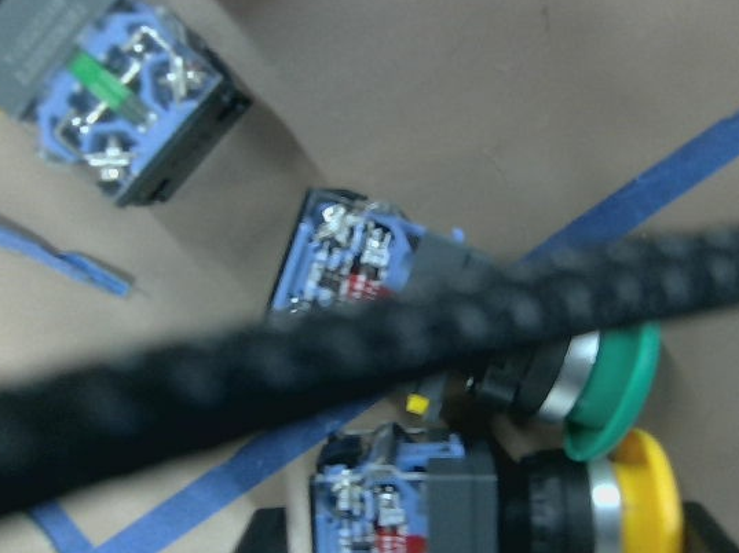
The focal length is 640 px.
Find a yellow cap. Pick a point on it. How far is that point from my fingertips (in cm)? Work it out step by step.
Where the fingertips would meet: at (471, 520), depth ~ 16.0 cm
Yellow cap: at (643, 469), depth ~ 13.7 cm
Ahead = object depth - fingertip depth = 13.7 - 16.0 = -2.3 cm
Right of the fingertips ~ 3.5 cm
Down from the fingertips ~ -2.0 cm
Distance = sqrt(ahead**2 + right**2 + down**2) = sqrt((-2.3)**2 + 3.5**2 + (-2.0)**2) = 4.6 cm
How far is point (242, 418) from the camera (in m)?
0.147
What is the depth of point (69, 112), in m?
0.119
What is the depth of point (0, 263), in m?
0.151
